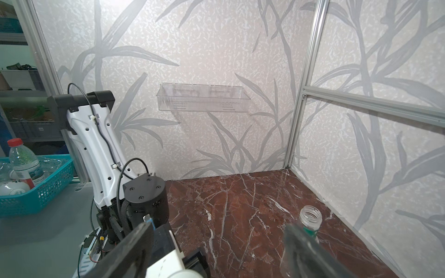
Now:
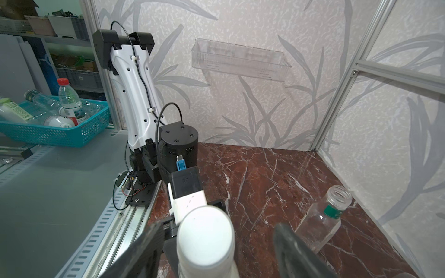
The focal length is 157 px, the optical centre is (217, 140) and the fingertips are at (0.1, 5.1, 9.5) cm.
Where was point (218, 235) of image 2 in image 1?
out of view
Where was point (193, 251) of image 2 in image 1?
out of view
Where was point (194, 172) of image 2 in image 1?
[163, 232]
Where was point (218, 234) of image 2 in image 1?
out of view
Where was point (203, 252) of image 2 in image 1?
out of view
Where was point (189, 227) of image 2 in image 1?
out of view
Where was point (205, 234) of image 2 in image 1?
out of view
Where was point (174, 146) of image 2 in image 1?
[138, 205]
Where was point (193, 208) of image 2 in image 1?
[166, 276]
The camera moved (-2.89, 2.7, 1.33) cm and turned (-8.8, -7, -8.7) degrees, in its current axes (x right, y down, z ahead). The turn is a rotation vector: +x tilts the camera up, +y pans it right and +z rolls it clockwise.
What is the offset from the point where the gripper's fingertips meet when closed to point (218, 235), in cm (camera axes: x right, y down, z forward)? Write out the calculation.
Match in image 1: out of view, so can't triangulate
Depth by eye ≈ 10.4 cm
Right of the camera ≈ 0.1 cm
Down from the camera ≈ 5.9 cm
From the fingertips = (right, down, depth) - fingertips = (0.1, 5.9, 10.4) - (0.1, 5.1, 9.5) = (0.0, 0.8, 0.9) cm
Between the fingers? maybe
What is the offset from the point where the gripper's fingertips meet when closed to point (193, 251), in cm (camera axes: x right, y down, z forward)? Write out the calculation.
Match in image 1: out of view, so can't triangulate
Depth by eye ≈ 9.8 cm
Right of the camera ≈ -1.5 cm
Down from the camera ≈ 6.5 cm
From the fingertips = (right, down, depth) - fingertips = (-1.5, 6.5, 9.8) - (0.1, 5.1, 9.5) = (-1.6, 1.4, 0.3) cm
Between the fingers? maybe
